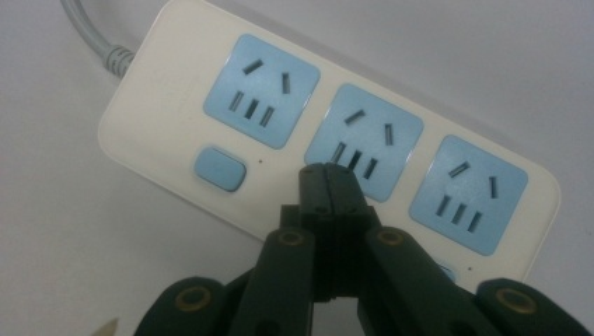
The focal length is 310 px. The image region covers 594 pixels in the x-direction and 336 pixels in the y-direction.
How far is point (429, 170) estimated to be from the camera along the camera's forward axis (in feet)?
0.36

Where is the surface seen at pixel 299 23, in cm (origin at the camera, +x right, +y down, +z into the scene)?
(0.1, -6.8, 14.3)

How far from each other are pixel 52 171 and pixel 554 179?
0.687 ft

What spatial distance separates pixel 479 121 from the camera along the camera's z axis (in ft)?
0.46

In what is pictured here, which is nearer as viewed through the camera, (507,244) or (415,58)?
(507,244)

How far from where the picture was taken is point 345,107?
111 mm

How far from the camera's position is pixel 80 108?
0.469ft

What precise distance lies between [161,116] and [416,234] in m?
0.10

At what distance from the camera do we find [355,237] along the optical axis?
0.249 feet

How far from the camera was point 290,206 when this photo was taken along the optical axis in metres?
0.09

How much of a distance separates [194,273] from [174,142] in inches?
2.49

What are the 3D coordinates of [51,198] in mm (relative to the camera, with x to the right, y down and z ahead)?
(-114, 14, 141)

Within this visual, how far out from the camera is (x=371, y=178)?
0.11 metres

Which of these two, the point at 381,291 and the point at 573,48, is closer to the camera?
the point at 381,291

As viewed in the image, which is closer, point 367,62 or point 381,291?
point 381,291

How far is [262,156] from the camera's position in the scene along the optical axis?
0.362 feet

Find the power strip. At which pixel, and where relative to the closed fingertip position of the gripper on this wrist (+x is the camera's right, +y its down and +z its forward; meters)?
[210, 90], offset (-0.040, -0.035, 0.000)

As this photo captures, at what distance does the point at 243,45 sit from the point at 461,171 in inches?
3.62

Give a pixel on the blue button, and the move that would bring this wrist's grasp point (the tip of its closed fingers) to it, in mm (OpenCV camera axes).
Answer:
(219, 168), offset (-37, -6, -3)
